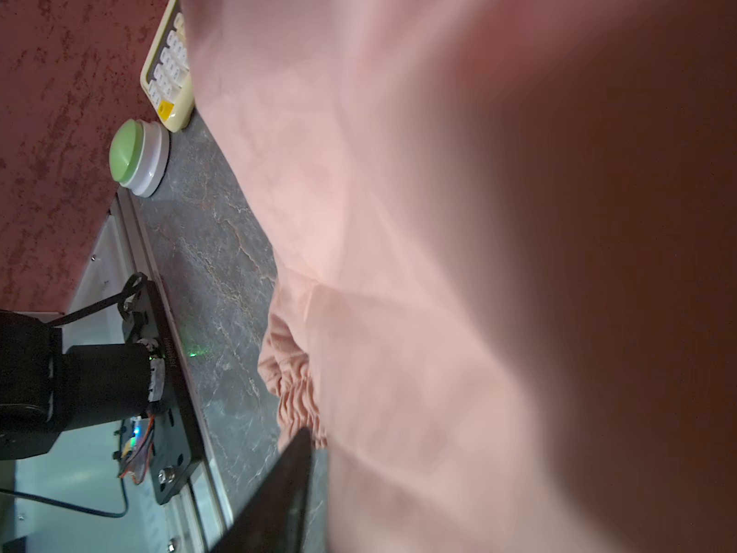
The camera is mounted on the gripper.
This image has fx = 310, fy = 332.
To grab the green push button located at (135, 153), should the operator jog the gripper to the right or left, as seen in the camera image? left
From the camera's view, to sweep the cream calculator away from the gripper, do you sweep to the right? no
